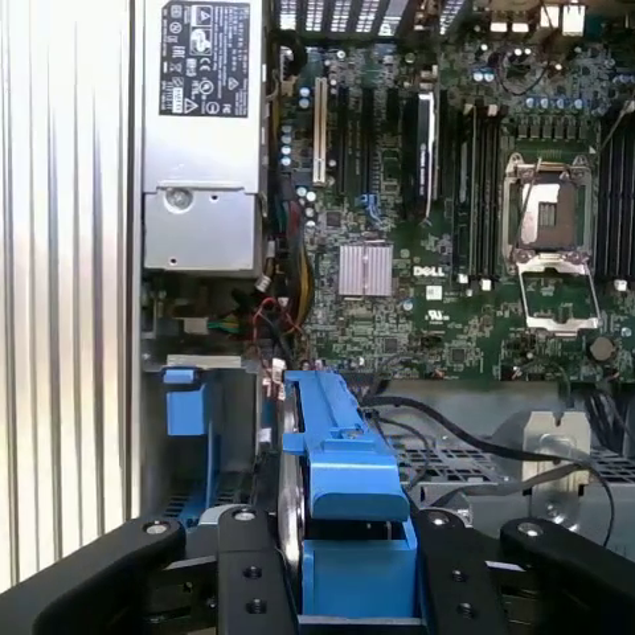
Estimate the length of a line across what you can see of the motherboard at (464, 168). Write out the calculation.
True size: about 28.9 cm
Opposite edges: (461, 378), (467, 38)
Apparent size = sqrt((467 - 461)^2 + (378 - 38)^2) = 340 px
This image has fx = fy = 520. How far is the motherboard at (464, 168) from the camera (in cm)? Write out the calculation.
Distance = focal length * true size / apparent size = 520 * 28.9 / 340 = 44.2 cm
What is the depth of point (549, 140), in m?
0.438
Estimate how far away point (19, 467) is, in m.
0.472
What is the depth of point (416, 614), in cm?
9.2
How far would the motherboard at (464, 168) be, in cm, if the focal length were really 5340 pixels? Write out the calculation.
Distance = focal length * true size / apparent size = 5340 * 28.9 / 340 = 453.9 cm
